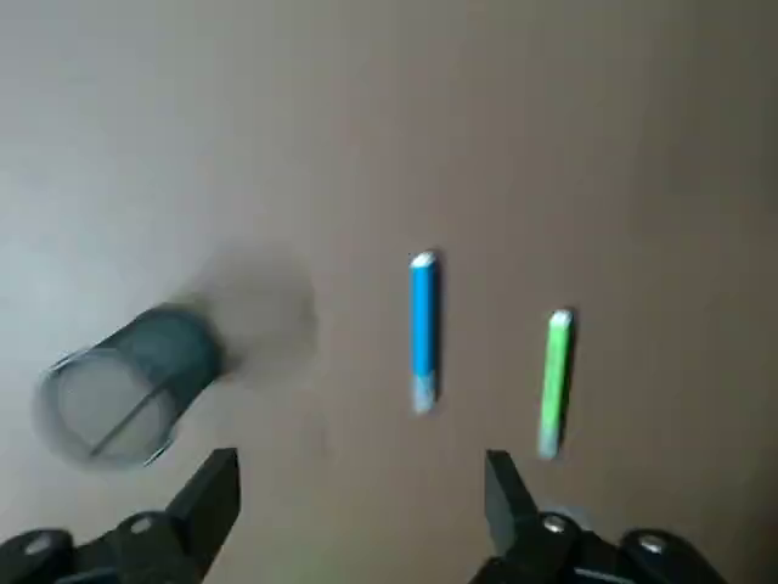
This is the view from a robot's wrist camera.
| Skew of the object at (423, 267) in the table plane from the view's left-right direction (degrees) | 88 |
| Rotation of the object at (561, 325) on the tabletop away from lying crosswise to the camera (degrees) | 88 |
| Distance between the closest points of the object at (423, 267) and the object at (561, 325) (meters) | 0.087 |
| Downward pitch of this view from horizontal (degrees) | 73 |
